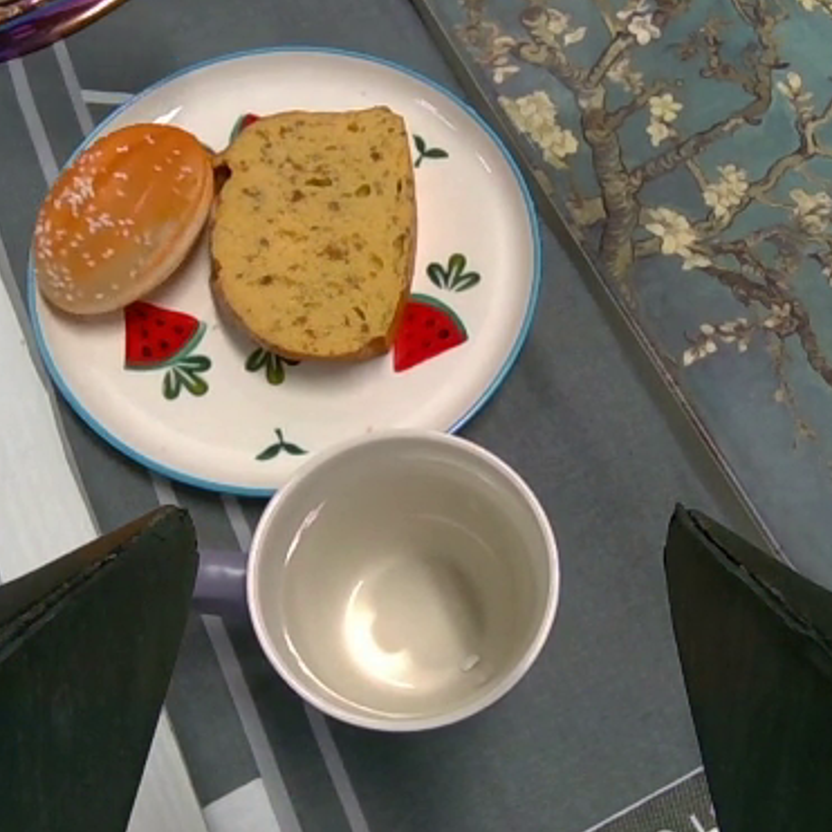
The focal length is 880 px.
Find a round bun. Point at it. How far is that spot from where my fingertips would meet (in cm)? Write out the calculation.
Where the fingertips would meet: at (429, 530), depth ≈ 14.9 cm
Round bun: at (126, 218), depth ≈ 33.5 cm
Forward = object depth - fingertip depth = 33.5 - 14.9 = 18.6 cm
Right of the fingertips ≈ -12.4 cm
Down from the fingertips ≈ -9.9 cm
Straight-line distance = sqrt(forward^2 + right^2 + down^2) = sqrt(18.6^2 + (-12.4)^2 + (-9.9)^2) = 24.4 cm
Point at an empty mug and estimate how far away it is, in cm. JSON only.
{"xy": [400, 579], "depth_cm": 32.6}
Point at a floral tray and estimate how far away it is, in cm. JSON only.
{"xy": [801, 173], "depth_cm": 39.6}
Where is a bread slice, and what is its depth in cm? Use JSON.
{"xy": [317, 232], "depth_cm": 34.6}
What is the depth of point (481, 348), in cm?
35.6
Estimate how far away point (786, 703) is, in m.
0.099
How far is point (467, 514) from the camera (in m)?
0.282
